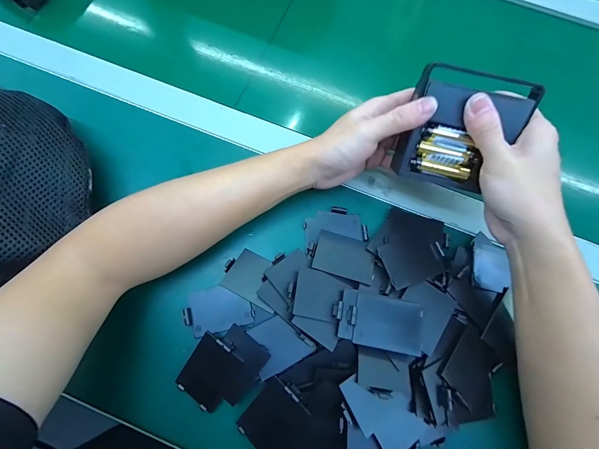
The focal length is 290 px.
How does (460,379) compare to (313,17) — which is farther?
(313,17)

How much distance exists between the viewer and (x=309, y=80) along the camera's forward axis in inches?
42.84

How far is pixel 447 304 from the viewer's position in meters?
0.275

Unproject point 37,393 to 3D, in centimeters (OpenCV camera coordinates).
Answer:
(-17.0, 11.0, 18.7)

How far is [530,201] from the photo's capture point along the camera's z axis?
0.215 m

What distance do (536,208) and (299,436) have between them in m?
0.273

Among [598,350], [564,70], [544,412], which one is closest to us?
[598,350]

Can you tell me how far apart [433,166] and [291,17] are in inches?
36.25

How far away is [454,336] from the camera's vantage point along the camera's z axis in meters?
0.272

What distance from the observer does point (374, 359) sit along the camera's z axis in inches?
10.25

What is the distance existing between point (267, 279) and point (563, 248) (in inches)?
9.37

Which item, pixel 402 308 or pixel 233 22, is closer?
pixel 402 308

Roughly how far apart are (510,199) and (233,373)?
27.5cm

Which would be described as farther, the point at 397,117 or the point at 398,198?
the point at 398,198

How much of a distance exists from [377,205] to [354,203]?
2.5 centimetres

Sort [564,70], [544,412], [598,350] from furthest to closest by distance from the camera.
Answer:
1. [564,70]
2. [544,412]
3. [598,350]

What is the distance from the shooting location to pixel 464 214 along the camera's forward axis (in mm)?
318

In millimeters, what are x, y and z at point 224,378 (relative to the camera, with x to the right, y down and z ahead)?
(-69, 142, 265)

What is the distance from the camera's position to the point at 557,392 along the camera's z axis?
0.729 feet

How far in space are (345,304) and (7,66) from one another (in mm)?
545

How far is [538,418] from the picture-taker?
24.0 cm

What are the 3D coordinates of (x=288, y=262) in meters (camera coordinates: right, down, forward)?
(-0.011, 0.038, 0.286)

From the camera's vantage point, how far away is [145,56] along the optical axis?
90.4 centimetres
